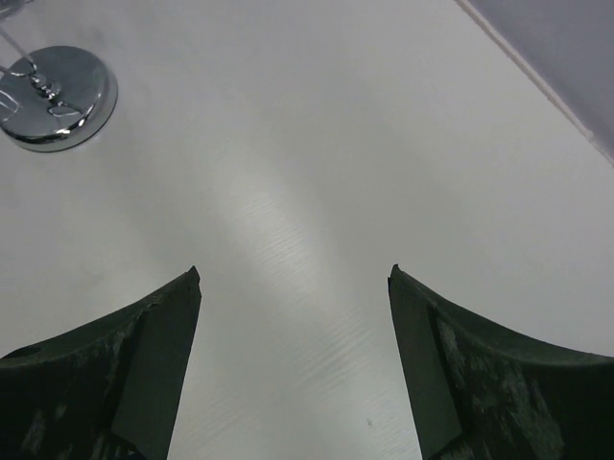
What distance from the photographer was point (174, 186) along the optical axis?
0.43 m

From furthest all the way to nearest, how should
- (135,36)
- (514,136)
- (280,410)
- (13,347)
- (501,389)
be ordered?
(135,36) → (514,136) → (13,347) → (280,410) → (501,389)

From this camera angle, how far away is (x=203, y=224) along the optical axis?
41.7cm

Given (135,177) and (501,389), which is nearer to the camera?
(501,389)

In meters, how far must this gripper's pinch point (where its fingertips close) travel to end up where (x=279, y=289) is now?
0.25

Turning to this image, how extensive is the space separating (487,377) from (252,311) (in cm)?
33.6

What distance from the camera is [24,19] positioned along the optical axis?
1.721 ft

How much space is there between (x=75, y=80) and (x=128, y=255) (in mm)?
240

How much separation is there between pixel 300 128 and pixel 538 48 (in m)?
0.31

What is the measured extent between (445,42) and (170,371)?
51.6 centimetres

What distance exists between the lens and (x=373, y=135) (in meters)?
0.45

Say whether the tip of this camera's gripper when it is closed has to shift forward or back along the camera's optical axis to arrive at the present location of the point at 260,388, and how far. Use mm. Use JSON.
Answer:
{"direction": "forward", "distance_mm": 213}

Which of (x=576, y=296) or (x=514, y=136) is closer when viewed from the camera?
(x=576, y=296)

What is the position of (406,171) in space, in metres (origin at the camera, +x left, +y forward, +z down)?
(-0.110, 0.428, -0.069)

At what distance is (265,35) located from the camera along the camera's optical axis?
19.62 inches

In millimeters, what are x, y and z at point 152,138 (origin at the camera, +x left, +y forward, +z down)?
(191, 455, -114)

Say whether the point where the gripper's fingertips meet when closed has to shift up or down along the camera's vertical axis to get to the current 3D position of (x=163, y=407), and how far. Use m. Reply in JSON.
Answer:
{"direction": "down", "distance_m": 0.033}

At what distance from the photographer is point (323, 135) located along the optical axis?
1.467 ft

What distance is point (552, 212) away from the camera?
0.41 metres

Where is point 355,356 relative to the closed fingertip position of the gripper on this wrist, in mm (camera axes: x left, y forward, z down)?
(-51, 219, 103)

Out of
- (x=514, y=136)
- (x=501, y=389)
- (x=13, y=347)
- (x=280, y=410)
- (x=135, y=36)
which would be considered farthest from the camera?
(x=135, y=36)

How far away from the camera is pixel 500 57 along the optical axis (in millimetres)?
473

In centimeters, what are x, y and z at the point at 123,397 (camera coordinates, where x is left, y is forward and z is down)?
(4.5, 8.9, 4.0)

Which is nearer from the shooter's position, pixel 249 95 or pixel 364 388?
pixel 364 388

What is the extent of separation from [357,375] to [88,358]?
321 millimetres

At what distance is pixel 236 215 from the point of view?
41.9cm

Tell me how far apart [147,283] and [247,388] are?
0.15 m
